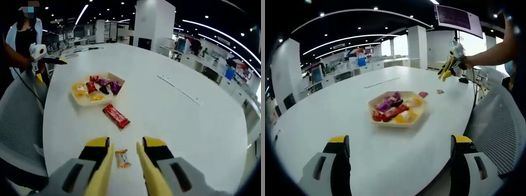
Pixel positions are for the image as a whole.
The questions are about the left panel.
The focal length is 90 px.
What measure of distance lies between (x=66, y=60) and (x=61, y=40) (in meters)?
5.78

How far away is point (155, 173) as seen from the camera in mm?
49

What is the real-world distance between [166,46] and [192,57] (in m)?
0.90

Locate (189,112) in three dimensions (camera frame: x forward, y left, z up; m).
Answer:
(0.297, -0.220, -0.056)

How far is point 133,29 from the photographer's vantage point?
2.88 meters

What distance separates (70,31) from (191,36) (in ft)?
26.11

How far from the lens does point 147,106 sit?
0.31 meters

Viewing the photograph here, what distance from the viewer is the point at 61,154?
0.14 meters

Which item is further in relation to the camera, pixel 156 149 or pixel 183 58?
pixel 183 58

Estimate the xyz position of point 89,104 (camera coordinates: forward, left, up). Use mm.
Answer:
(262, 121, -20)

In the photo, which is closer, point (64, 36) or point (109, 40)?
point (64, 36)

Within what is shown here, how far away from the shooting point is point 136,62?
0.67m

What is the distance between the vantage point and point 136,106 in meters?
0.30

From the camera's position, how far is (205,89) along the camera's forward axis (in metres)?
0.47

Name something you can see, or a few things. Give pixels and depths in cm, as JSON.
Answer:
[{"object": "table", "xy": [186, 121], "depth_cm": 26.6}]

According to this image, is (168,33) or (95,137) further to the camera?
(168,33)

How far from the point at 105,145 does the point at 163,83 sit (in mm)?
435

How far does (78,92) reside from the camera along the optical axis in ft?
0.97
